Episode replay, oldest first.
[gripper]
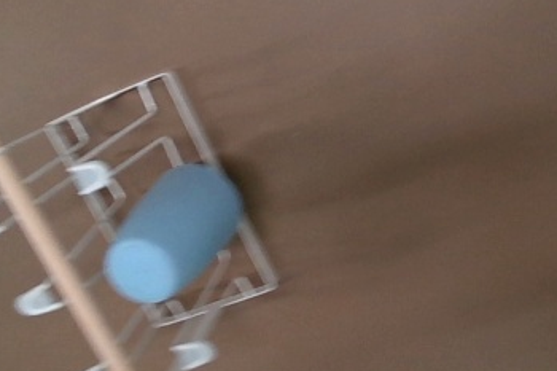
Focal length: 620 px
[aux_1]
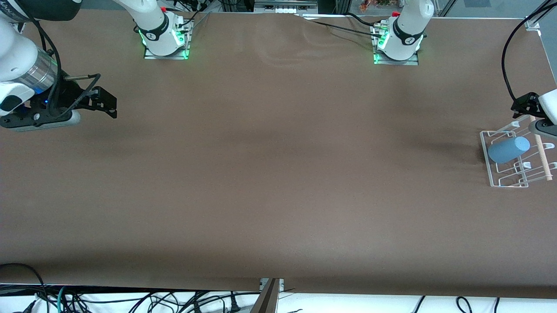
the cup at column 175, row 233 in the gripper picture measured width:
7.5 centimeters
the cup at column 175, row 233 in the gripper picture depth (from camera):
46.1 centimeters
